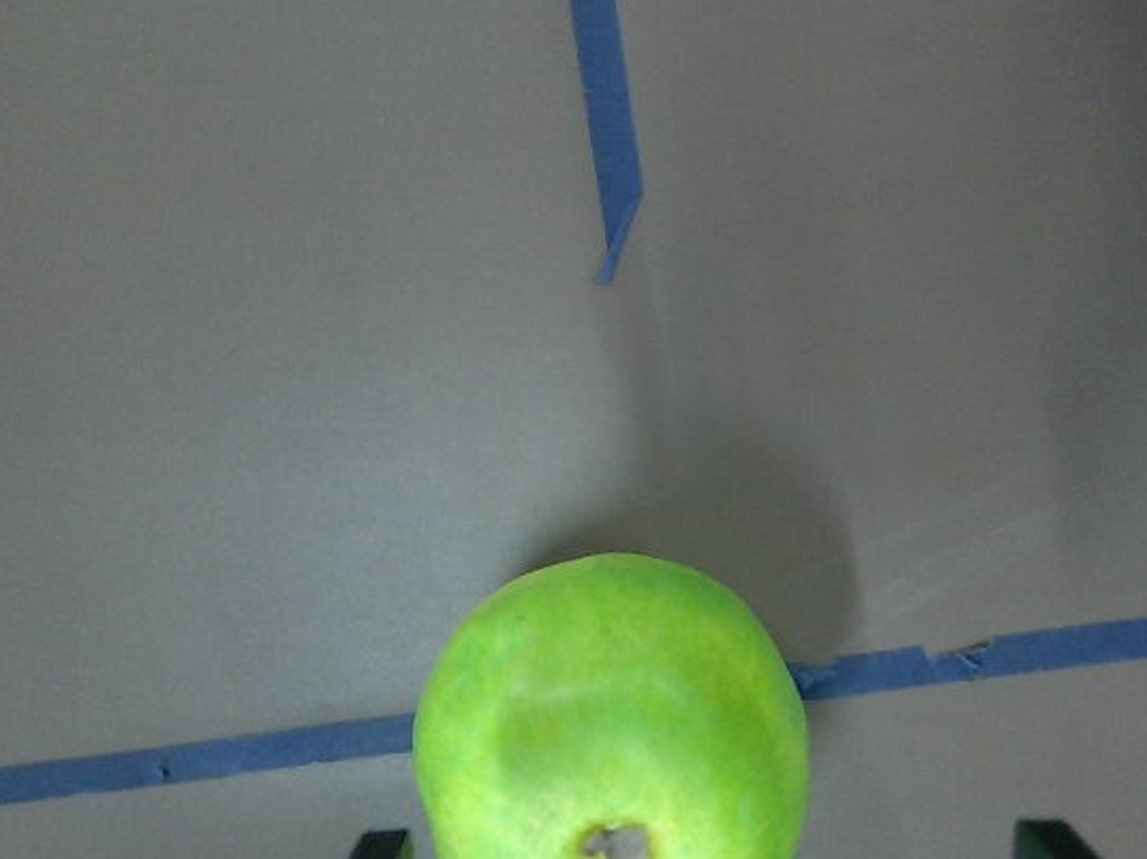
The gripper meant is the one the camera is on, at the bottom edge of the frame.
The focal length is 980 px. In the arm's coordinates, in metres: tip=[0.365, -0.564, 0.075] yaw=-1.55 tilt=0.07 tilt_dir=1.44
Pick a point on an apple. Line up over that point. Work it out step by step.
Apple: pixel (612, 762)
Spot straight below the gripper: (708, 826)
Offset right in the image ≈ -0.016 m
Offset up in the image ≈ 0.011 m
Image right, in the arm's axes = (cos(yaw), sin(yaw)) = (cos(-1.55), sin(-1.55)) = (0.021, -1.000)
Image up, in the arm's axes = (-sin(yaw), cos(yaw)) = (1.000, 0.021)
Move = offset right * image right + offset up * image up = -0.016 * (0.021, -1.000) + 0.011 * (1.000, 0.021) = (0.011, 0.016) m
New position = tip + move = (0.365, -0.564) + (0.011, 0.016) = (0.376, -0.548) m
Distance to move = sqrt(0.011^2 + 0.016^2) = 0.019 m
Lined up to begin with (within 0.02 m)? 0.019 < 0.02, so yes
